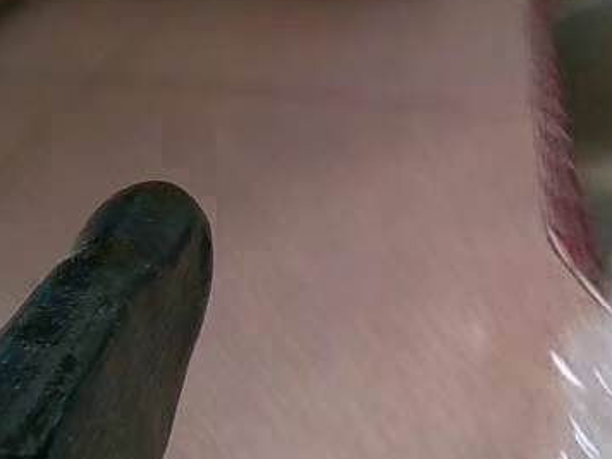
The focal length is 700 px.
The 3D distance between the point at (x=480, y=128) and the point at (x=463, y=325) comes to 99 mm.
The point at (x=145, y=447) appears at a camera distance of 80 mm.
From the look of it, the point at (x=133, y=143) is 258 mm from the camera.
The depth of the point at (x=463, y=325) is 179 mm.
Behind the point at (x=511, y=239), at a greater camera distance, sits the point at (x=480, y=128), by 50 mm.
Measured from the camera, the point at (x=133, y=91) is 288 mm away.
